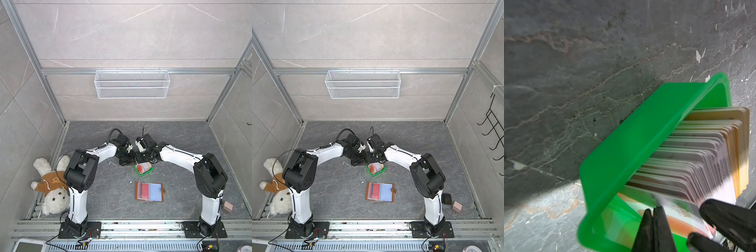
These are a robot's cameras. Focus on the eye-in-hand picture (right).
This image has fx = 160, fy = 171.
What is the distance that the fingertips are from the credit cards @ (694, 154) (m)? 0.046 m.
